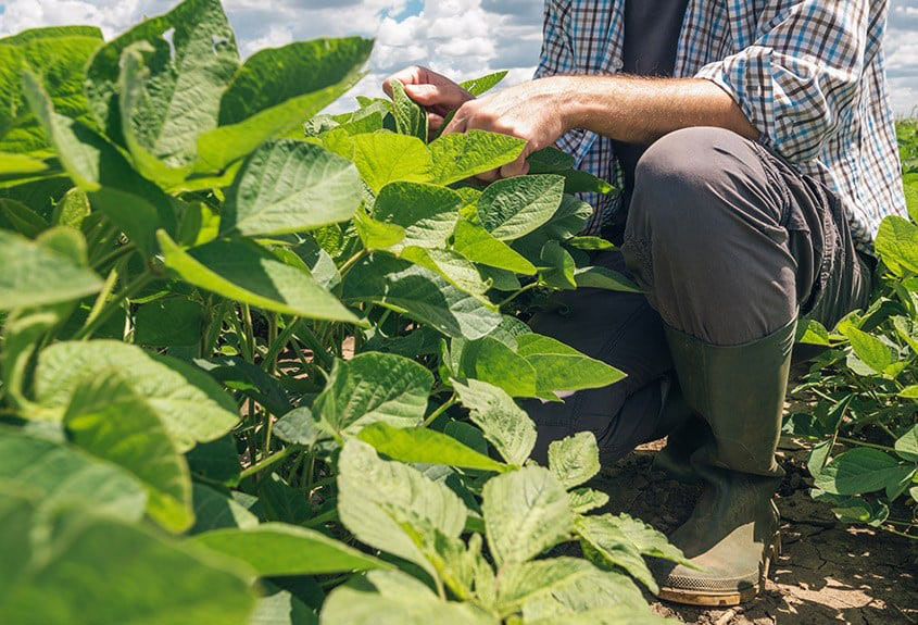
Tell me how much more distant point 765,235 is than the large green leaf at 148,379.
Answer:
69 cm
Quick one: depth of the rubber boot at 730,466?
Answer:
170 cm
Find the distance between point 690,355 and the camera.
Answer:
164 cm
